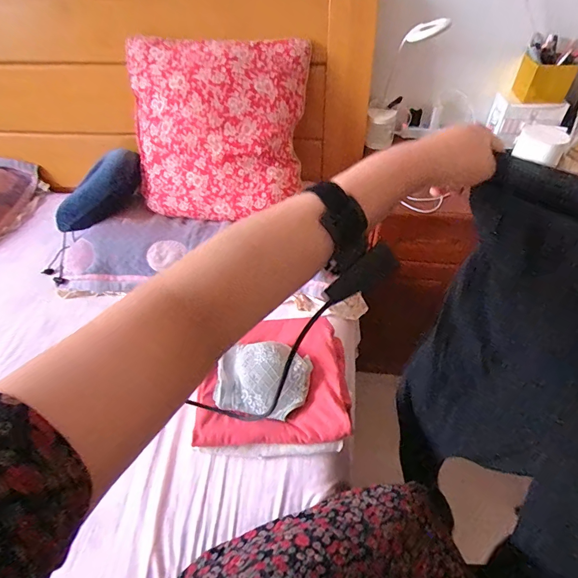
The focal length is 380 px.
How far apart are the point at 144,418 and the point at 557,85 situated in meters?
1.225

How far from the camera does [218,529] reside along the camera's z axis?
2.070 ft

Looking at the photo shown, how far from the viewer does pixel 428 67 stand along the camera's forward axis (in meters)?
1.056

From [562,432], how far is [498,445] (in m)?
0.106

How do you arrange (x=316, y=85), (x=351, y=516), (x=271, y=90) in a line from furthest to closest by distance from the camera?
1. (x=316, y=85)
2. (x=271, y=90)
3. (x=351, y=516)

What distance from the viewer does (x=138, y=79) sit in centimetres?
97.2

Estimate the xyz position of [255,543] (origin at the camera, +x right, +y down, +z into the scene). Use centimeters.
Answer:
(-5.0, 37.8, 56.6)

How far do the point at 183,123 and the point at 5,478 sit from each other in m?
0.896

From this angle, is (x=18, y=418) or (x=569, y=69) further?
(x=569, y=69)

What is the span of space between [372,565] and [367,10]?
3.675ft

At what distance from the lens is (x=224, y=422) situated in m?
0.693

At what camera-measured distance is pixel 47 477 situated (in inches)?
7.56

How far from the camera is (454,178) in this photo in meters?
0.355

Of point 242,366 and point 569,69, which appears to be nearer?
point 242,366

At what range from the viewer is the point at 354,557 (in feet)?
1.763

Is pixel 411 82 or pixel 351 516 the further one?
pixel 411 82

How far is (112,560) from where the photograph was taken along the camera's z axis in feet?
1.978

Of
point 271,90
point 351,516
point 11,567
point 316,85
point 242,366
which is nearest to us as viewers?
point 11,567

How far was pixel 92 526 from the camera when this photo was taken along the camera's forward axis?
0.622 metres

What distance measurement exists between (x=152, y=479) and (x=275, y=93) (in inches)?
33.86

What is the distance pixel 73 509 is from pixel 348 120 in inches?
41.55

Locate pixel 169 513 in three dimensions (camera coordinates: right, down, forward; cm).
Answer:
(-20.0, 37.7, 64.0)

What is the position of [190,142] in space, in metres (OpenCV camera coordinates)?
(-0.243, -0.360, 0.937)
